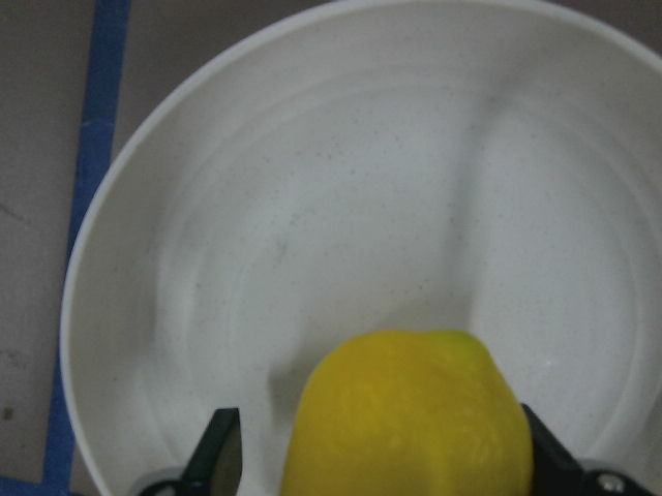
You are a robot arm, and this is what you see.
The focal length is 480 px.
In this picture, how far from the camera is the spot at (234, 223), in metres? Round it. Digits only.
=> 0.14
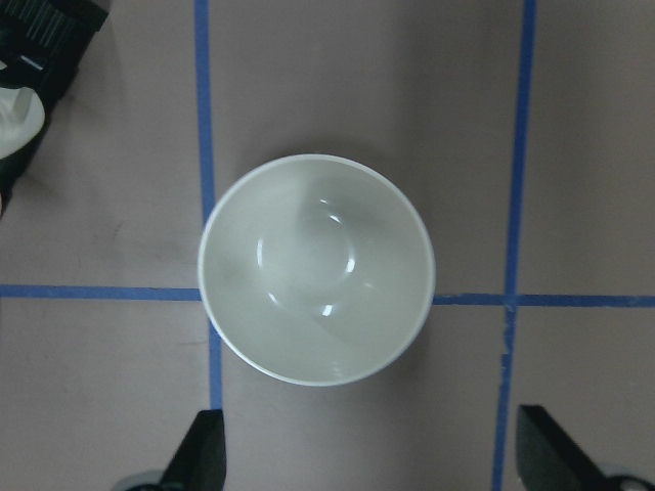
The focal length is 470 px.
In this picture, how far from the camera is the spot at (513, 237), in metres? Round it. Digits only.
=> 0.35
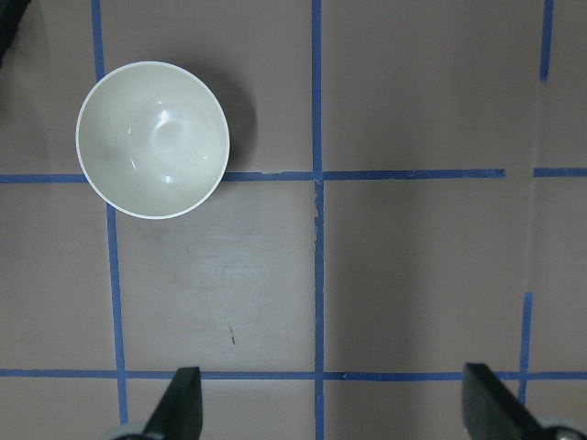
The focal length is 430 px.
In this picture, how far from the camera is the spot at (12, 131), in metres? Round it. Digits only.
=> 0.49
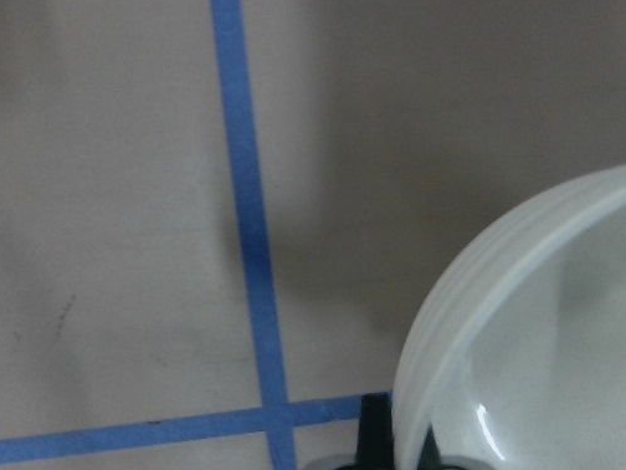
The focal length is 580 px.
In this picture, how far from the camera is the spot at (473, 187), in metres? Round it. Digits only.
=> 0.21
